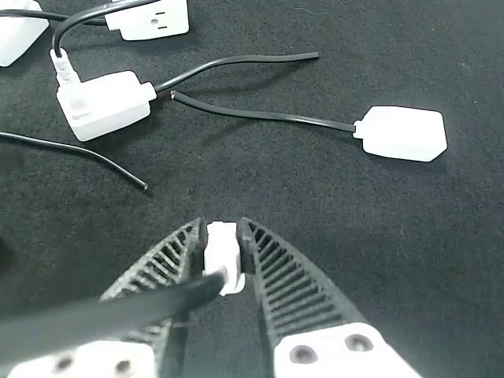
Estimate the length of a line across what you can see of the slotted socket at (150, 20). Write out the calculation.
Real size ~ 5.6 cm
Endpoints: (109, 28), (187, 14)
Size in the image = sqrt((187 - 109)**2 + (28 - 14)**2) = 79 px
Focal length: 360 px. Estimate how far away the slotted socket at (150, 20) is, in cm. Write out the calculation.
Depth = focal length * real size / size in the image = 360 * 5.6 / 79 = 25.5 cm
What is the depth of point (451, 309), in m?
0.20
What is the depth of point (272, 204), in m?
0.22
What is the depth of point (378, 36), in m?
0.28
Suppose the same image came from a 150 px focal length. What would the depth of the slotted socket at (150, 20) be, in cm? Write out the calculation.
Depth = focal length * real size / size in the image = 150 * 5.6 / 79 = 10.6 cm
